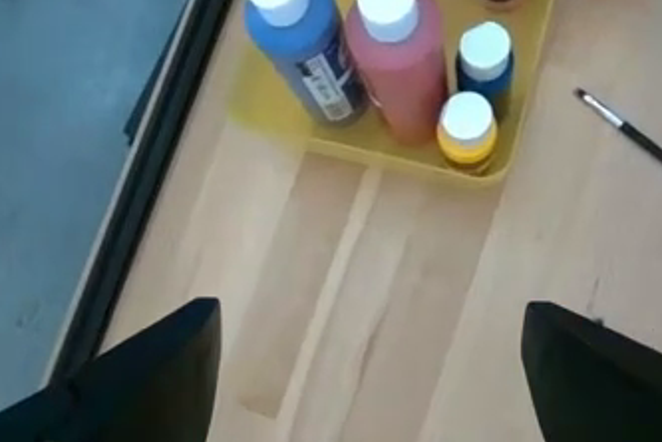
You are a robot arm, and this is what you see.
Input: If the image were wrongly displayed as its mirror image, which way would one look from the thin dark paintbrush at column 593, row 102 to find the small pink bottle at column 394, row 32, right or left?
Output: right
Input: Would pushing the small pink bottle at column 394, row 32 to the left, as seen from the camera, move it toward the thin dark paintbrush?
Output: no
